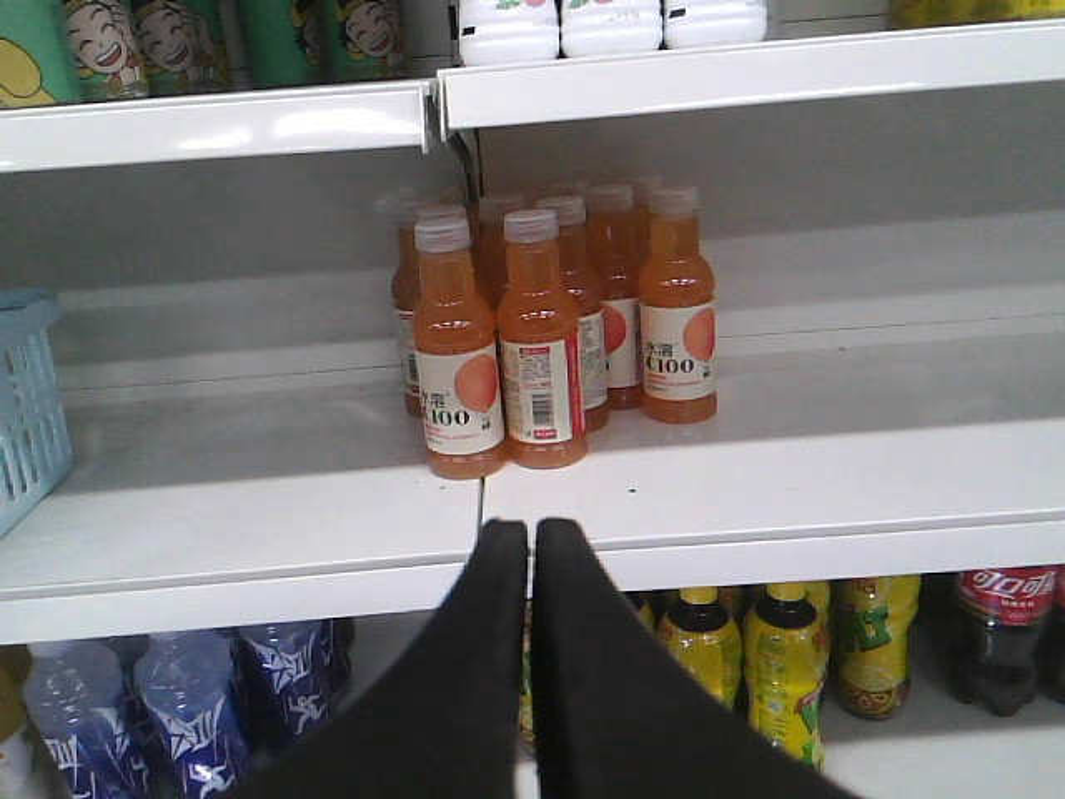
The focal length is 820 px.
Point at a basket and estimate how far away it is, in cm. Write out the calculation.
Location: (35, 440)
Opposite edges: (35, 290), (35, 503)
Size in the image = 503 - 290 = 213 px
Physical size ≈ 16.6 cm
Depth = focal length · physical size / size in the image = 820 · 16.6 / 213 = 63.9 cm
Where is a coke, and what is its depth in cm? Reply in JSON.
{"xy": [1000, 603], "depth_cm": 71.2}
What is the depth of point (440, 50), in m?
0.73
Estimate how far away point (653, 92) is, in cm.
43.1
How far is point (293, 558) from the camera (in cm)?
55.6
